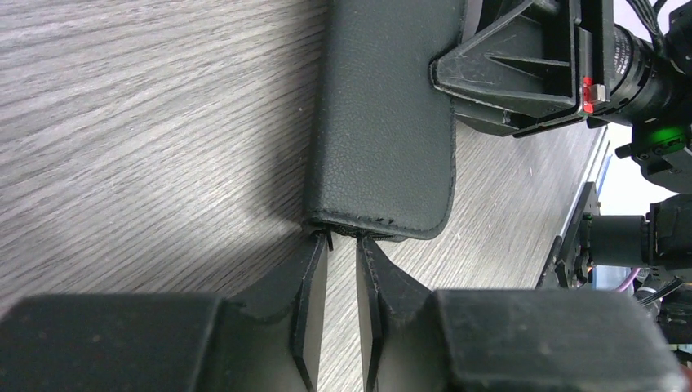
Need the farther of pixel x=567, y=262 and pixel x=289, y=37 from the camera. My answer is pixel x=567, y=262.
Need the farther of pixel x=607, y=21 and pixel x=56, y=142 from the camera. My answer is pixel x=607, y=21.
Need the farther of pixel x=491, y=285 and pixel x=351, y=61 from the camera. My answer is pixel x=491, y=285.
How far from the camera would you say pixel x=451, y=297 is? I'd estimate 34 mm.
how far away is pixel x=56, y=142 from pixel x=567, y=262 Around 447 mm.
